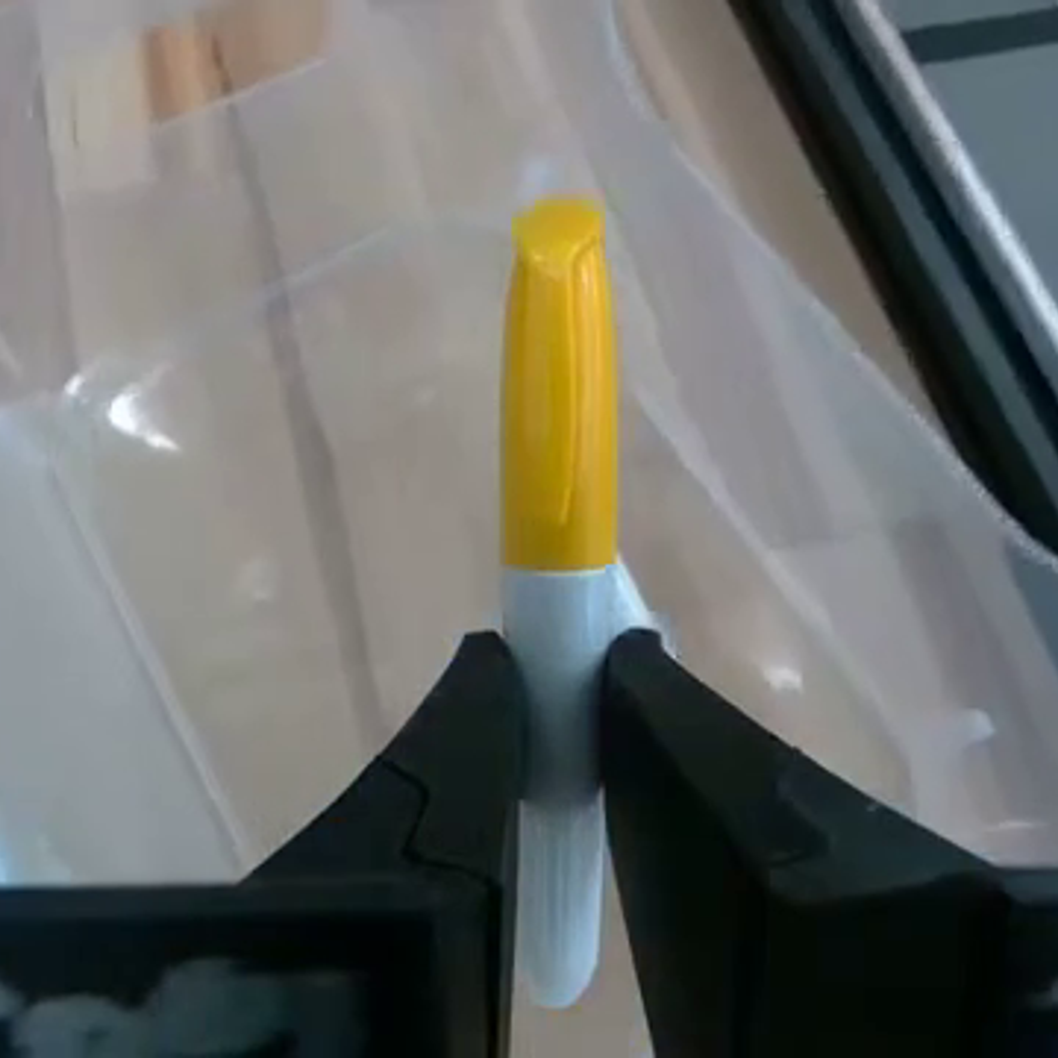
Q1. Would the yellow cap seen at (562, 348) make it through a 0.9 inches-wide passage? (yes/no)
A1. yes

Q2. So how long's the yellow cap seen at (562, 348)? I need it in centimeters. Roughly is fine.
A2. 4 centimeters

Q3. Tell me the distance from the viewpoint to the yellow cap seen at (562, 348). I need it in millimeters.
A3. 95 millimeters

